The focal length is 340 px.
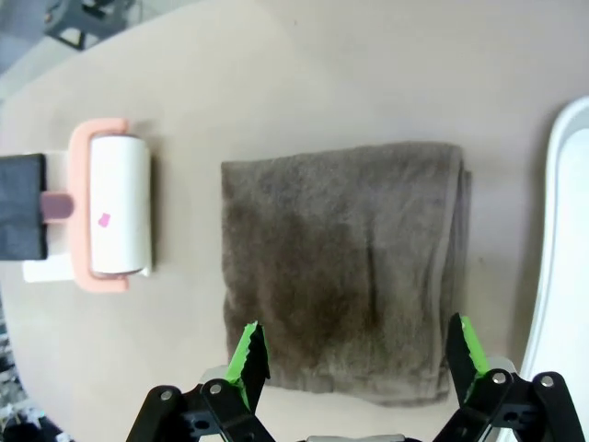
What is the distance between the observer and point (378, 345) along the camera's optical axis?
0.623 ft

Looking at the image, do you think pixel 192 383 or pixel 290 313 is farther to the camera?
pixel 192 383

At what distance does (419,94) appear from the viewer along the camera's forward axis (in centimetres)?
18.4

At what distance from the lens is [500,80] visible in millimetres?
163

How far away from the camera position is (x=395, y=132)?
0.193m

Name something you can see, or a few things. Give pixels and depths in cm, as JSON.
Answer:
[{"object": "towel", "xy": [345, 268], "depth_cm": 19.9}]

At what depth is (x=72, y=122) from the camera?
317mm

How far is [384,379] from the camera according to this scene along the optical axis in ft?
0.615

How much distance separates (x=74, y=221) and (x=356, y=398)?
0.246m

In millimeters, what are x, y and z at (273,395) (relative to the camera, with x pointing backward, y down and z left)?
(-239, 127, 12)

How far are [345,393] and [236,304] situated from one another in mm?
96

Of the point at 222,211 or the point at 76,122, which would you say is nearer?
the point at 222,211

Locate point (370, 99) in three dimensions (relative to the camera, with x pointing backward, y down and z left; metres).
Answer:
(-0.197, -0.082, -0.051)

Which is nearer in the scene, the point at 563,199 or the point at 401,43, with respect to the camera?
the point at 563,199

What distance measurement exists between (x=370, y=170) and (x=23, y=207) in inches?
9.68

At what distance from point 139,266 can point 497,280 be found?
250mm

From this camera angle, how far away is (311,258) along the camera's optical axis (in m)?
0.207

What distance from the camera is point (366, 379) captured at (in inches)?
7.57
